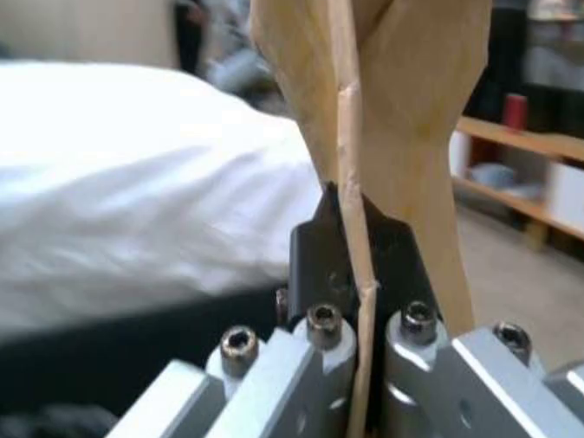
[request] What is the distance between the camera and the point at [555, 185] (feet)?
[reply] 5.7 feet
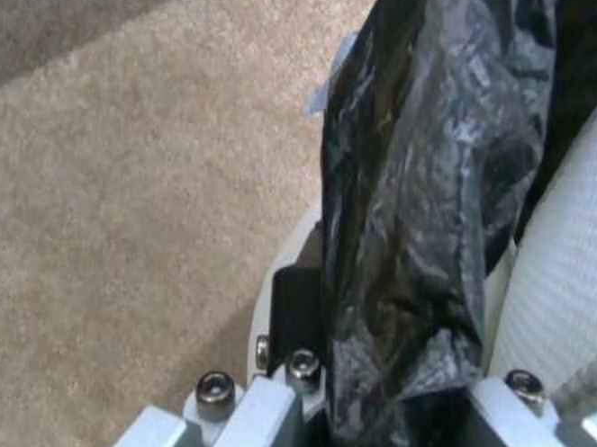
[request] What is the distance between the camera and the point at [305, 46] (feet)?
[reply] 1.8 feet
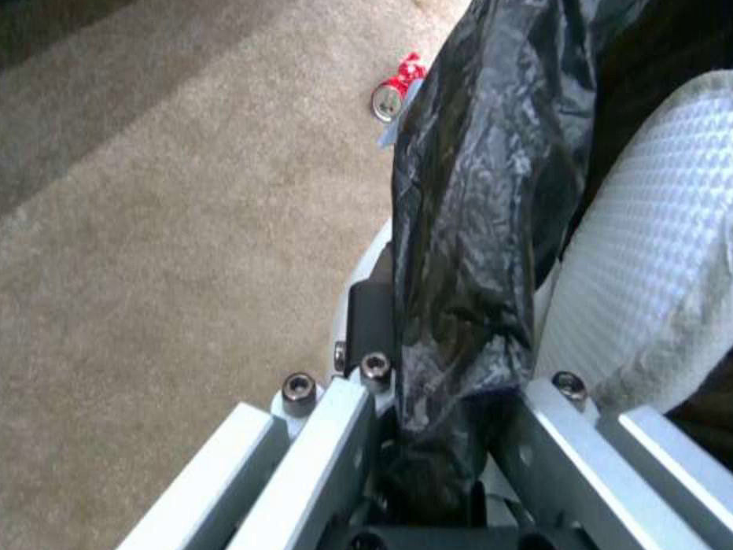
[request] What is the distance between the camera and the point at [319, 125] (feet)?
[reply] 2.0 feet
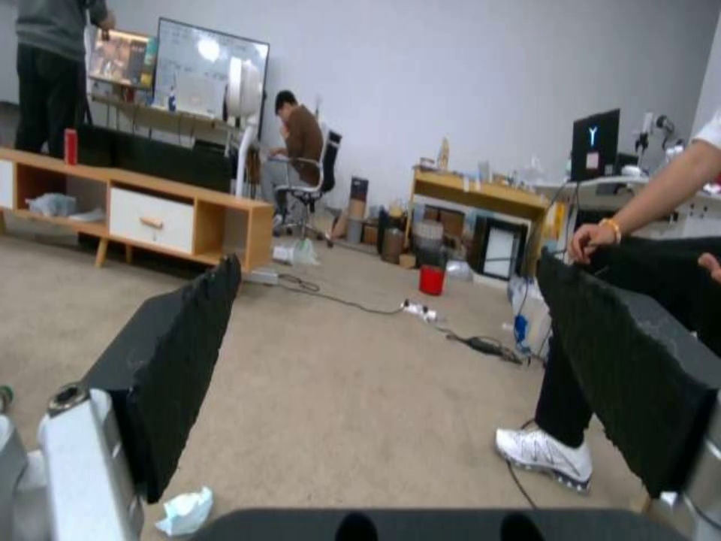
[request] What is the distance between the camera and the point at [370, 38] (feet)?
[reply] 14.2 feet
